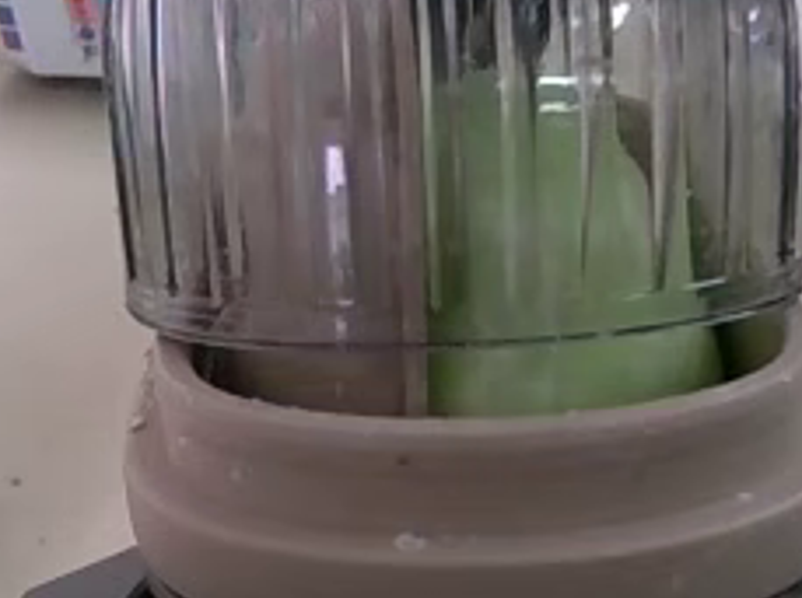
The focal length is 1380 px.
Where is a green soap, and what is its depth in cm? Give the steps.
Position in the image: (583, 260)
Edges: (576, 106), (576, 407)
Apparent size = 407 − 106 = 301 px
Actual size ≈ 1.5 cm
Distance = focal length × actual size ÷ apparent size = 1380 × 1.5 ÷ 301 = 6.9 cm
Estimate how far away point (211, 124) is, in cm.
7.1
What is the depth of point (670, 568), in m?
0.07
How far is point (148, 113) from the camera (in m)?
0.07
